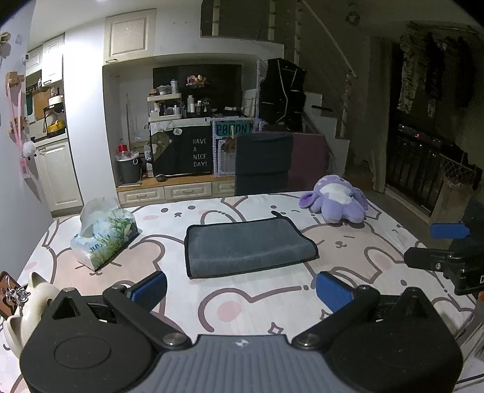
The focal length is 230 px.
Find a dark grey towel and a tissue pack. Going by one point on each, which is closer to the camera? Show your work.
Dark grey towel: pixel (248, 246), depth ≈ 53.4 cm
Tissue pack: pixel (103, 238), depth ≈ 45.4 cm
Compare the depths: 45.4 < 53.4
Closer: tissue pack
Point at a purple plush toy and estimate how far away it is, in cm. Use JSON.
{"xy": [335, 202], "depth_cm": 63.6}
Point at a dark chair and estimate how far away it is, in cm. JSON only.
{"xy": [263, 163], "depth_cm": 138.9}
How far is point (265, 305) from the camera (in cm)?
40.4
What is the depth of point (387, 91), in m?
2.14
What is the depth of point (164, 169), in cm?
217.1
